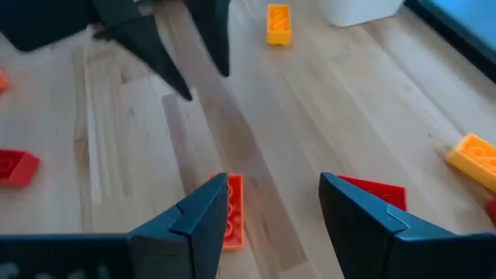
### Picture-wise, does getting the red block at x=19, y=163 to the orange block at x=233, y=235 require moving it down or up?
down

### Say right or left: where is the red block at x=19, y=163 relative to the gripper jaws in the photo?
left

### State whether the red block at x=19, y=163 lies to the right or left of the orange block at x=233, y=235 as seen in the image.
left

